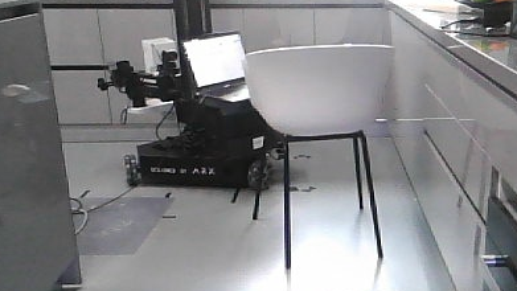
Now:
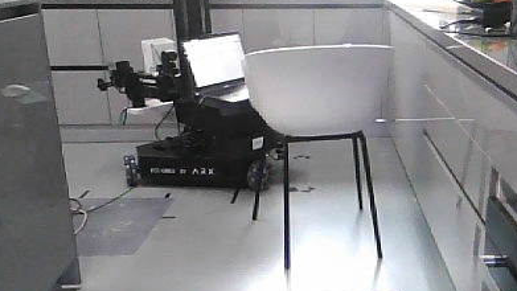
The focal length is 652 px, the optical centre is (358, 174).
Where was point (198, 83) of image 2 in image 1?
[199, 83]
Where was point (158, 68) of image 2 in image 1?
[158, 67]
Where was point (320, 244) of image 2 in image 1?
[321, 243]
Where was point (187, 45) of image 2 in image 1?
[187, 45]
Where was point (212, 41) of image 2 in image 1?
[212, 41]
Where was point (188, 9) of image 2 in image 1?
[188, 9]
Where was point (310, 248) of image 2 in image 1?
[310, 247]
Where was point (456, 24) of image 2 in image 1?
[457, 24]
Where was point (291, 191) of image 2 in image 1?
[292, 190]
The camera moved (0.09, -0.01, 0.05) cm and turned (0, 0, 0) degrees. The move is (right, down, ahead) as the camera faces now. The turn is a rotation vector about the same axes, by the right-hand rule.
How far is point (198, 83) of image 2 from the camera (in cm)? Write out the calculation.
Same point in image 1: (199, 83)
Lens distortion: small
With the camera's turn undone = (199, 83) rotated by (0, 0, 0) degrees = (199, 83)
Shift in x = 199 - 198 = 1 px, too small to triangulate
Depth ≈ 310.0 cm
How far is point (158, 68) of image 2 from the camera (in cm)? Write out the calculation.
Same point in image 1: (158, 67)
Lens distortion: small
With the camera's turn undone = (158, 67) rotated by (0, 0, 0) degrees = (158, 67)
Shift in y = 67 - 68 = -1 px, too small to triangulate
Depth ≈ 342.1 cm
